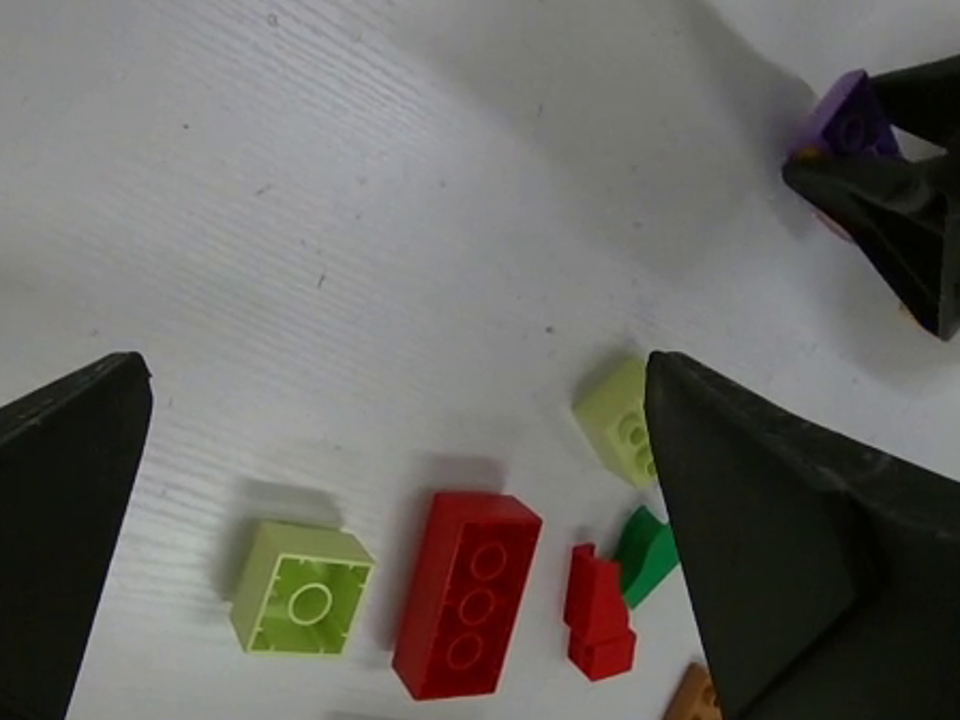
Input: If the red lego near (483, 536) were moved halfway toward the purple lego near (849, 127), would it then be left of the purple lego near (849, 127) in the camera's view?
Output: yes
Input: Which way does the yellow-green lego near (301, 588) slide in the picture if it's pulled away from the purple lego near (849, 127), right or left?
Output: left
Input: Ranked by vertical place in the image, with rank 1 nearest the top edge, which of the red lego near (483, 536) or the purple lego near (849, 127) has the higher-numbered rank?
Output: the red lego
Input: Which way, left or right, would the yellow-green lego near (301, 588) travel in the picture if someone kicked it straight away from the red lego near (483, 536)?
Output: left
